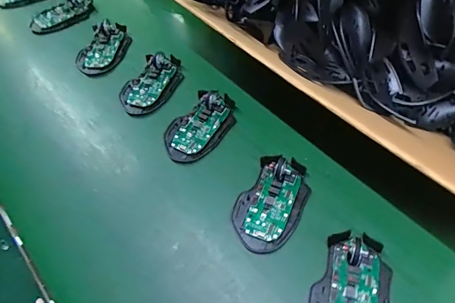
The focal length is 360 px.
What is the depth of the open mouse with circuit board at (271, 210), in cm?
41.1
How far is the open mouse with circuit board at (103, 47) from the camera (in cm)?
58.7
